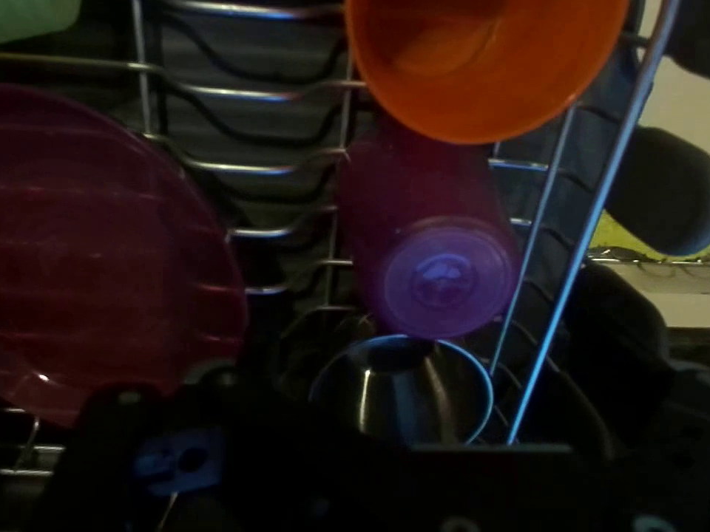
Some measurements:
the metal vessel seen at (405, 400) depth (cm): 32
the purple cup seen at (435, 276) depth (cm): 19
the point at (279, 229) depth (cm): 29
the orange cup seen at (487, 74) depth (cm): 20
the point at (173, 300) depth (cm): 26
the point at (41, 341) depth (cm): 29
